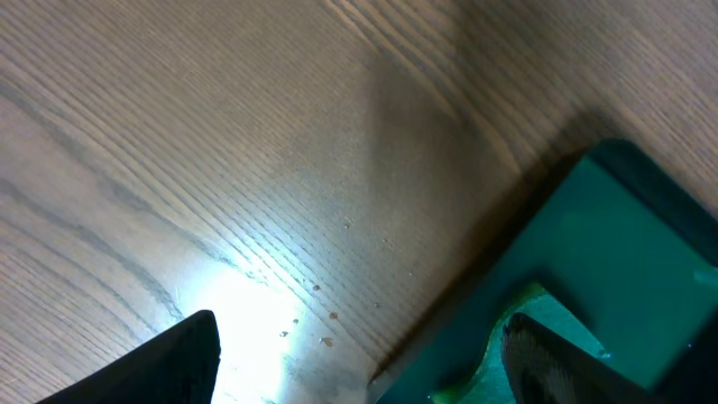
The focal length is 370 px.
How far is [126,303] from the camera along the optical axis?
26.6 cm

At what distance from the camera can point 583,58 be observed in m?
0.269

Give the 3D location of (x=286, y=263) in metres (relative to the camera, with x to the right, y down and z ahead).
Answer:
(-0.055, 0.044, 0.269)

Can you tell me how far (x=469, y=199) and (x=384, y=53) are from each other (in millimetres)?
124

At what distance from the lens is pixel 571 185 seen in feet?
0.891

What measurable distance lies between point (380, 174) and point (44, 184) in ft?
0.795

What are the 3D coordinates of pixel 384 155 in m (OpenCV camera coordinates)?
(0.017, -0.035, 0.267)

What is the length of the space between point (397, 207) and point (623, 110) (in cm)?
18.6

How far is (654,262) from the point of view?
277 mm

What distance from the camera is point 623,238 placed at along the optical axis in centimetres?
27.5

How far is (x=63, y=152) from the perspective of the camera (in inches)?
10.16

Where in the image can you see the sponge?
(563, 327)

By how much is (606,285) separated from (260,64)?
308 mm

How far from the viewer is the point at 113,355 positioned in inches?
10.55

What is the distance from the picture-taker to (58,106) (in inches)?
10.09
